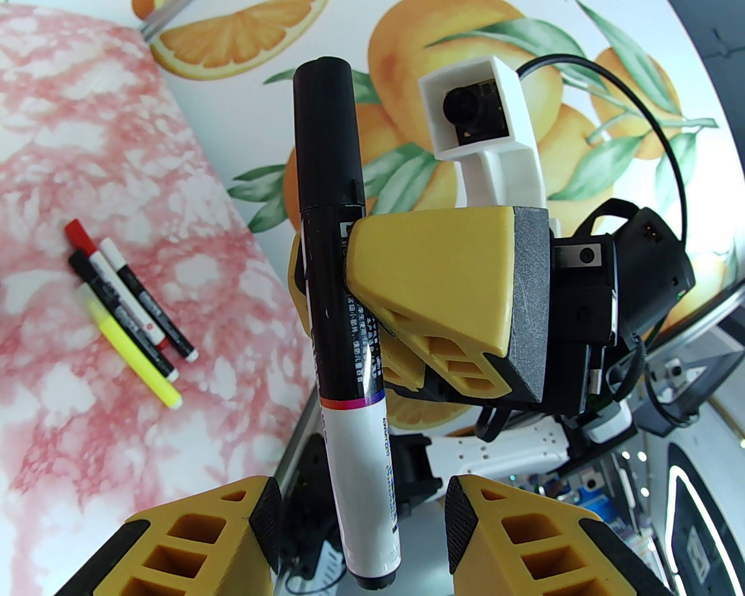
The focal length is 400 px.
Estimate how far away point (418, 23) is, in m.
0.484
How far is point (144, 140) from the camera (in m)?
0.418
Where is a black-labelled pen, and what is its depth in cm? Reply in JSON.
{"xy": [327, 139], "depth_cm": 8.3}
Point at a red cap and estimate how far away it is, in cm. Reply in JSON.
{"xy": [76, 233], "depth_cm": 26.3}
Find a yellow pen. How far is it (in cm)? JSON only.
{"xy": [109, 327], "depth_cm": 26.6}
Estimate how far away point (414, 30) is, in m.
0.490
